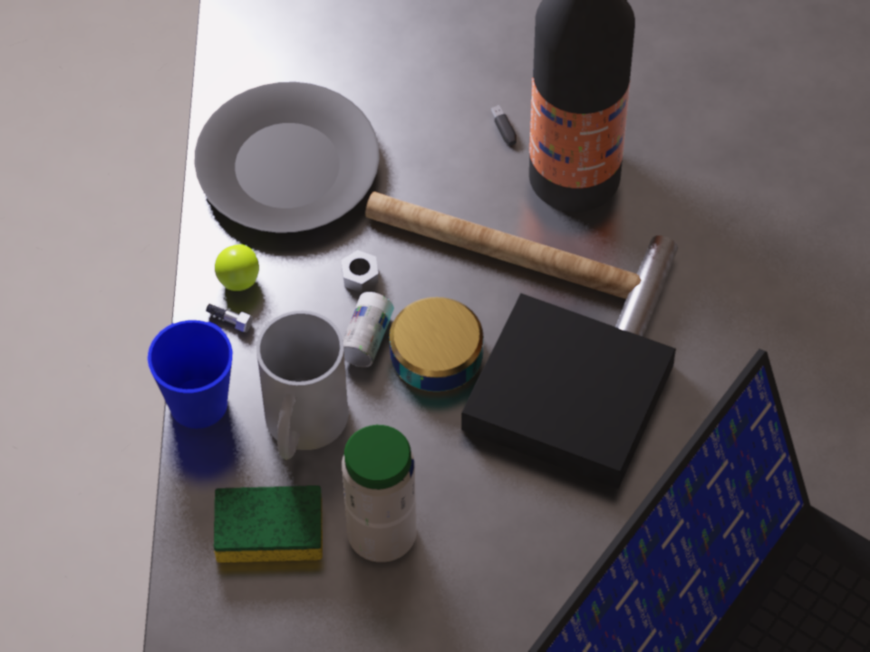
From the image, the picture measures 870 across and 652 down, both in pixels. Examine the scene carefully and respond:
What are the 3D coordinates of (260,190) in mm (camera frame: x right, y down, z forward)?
(-166, -129, 2420)

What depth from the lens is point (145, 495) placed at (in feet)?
10.098

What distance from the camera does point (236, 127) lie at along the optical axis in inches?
96.53

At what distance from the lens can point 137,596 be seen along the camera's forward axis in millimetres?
3007

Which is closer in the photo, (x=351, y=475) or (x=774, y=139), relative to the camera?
(x=351, y=475)

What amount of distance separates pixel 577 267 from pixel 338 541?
345 mm

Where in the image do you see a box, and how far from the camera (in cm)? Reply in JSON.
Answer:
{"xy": [568, 389], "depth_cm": 227.0}

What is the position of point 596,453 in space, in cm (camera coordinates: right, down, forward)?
(14.2, 11.2, 223.6)

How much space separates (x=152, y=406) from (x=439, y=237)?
0.861 meters

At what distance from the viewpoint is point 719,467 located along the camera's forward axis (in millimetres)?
2083

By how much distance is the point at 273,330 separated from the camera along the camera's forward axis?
2221 mm

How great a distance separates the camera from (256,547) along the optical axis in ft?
7.200

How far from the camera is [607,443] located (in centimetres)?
224.1

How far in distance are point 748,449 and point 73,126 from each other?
150.3 cm

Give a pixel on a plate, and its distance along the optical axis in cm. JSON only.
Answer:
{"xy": [286, 157], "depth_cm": 244.1}

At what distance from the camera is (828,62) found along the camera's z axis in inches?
98.46

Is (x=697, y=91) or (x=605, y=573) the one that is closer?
(x=605, y=573)

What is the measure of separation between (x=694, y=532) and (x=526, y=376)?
26.5cm
